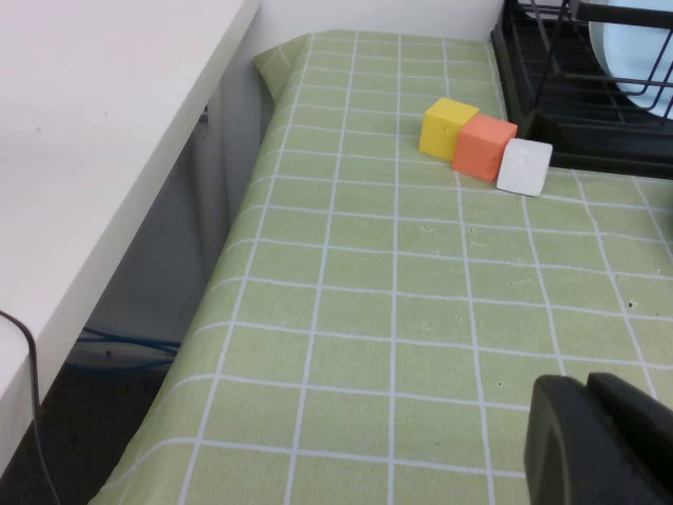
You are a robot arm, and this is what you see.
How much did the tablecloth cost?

I can't tell the tablecloth's price from a photo.

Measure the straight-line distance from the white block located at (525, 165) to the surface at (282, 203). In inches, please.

Roughly 7.3 in

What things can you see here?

I can see a green checked cloth on a table, yellow, orange and white blocks, a black rack with a light blue plate, a white surface to the left, some cables and part of a dark gripper.

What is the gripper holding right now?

Nothing.

